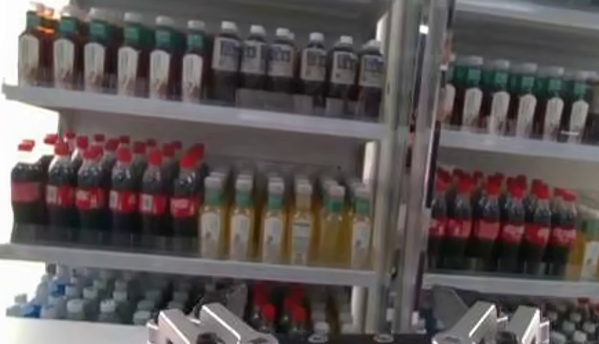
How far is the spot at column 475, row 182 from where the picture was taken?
About 118.3 cm.
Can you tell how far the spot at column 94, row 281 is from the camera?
About 120.6 cm.
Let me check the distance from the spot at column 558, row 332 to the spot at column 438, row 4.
About 92.1 cm.
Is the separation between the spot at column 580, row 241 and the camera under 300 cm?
Yes.
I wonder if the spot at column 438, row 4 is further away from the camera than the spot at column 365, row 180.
No.
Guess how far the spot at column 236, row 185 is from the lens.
About 111.0 cm.
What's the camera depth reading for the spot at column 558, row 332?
About 119.9 cm.
